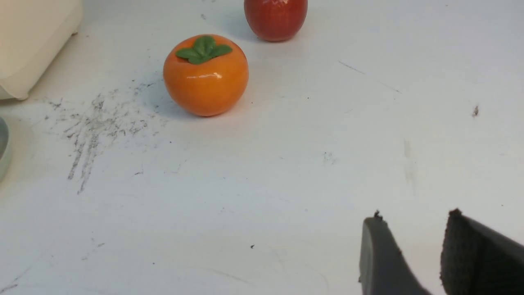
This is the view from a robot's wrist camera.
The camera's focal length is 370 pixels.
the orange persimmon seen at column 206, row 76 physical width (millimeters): 81
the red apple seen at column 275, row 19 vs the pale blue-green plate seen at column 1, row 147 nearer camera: pale blue-green plate
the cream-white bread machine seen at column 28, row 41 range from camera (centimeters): 40
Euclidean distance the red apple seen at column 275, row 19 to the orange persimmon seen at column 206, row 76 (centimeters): 16
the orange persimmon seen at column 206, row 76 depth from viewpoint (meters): 0.33
